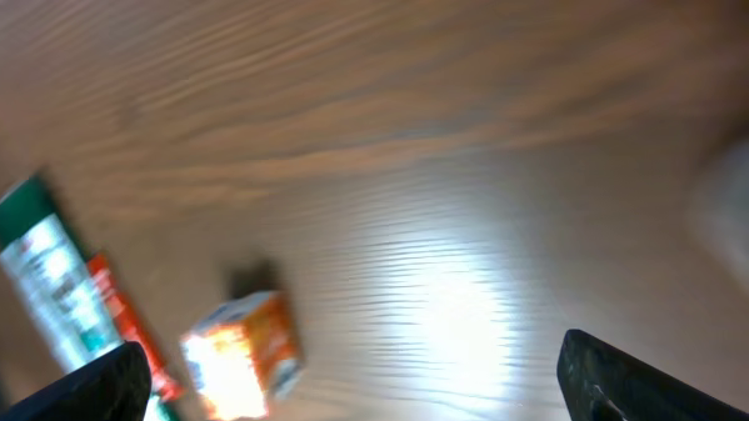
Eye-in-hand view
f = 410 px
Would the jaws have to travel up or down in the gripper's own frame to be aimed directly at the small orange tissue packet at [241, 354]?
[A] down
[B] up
A
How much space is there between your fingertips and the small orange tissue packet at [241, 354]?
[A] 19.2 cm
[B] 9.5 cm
A
